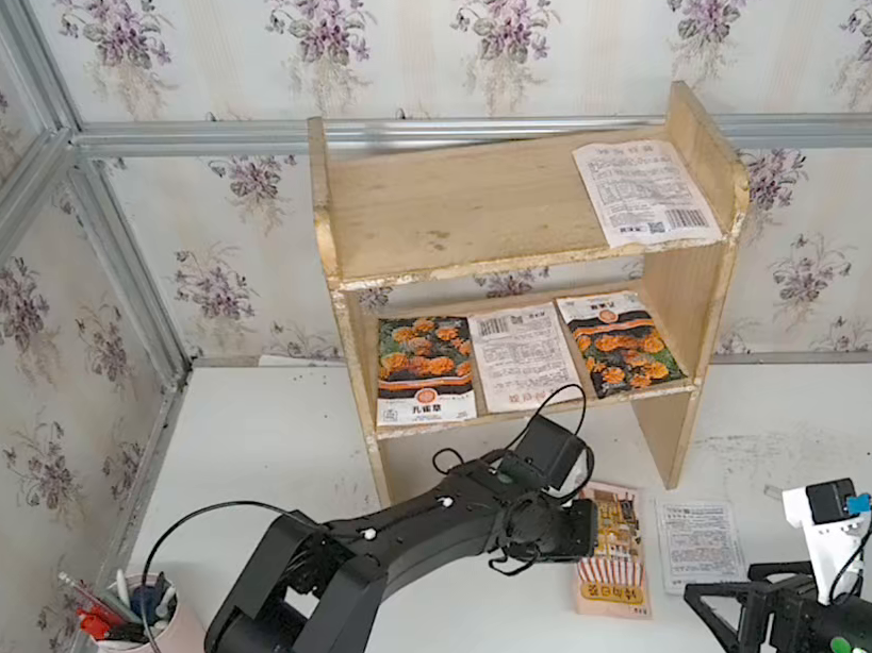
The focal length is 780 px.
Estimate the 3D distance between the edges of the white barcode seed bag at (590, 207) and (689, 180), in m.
0.111
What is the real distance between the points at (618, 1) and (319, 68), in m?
0.356
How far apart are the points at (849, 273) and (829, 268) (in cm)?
2.9
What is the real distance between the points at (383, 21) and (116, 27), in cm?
29.9
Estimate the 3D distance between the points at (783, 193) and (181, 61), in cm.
78.2
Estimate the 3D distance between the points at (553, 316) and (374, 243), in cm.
30.3
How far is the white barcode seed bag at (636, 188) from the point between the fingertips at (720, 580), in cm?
39.3
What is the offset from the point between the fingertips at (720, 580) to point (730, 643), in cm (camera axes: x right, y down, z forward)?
-1.3, 3.3, -8.3
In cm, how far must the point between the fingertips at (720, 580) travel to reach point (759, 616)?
10.6
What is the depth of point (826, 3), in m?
0.883
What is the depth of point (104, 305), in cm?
107.7
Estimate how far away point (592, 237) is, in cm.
73.9
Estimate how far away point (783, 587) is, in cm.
58.3
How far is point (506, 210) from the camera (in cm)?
76.7
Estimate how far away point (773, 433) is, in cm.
114.1
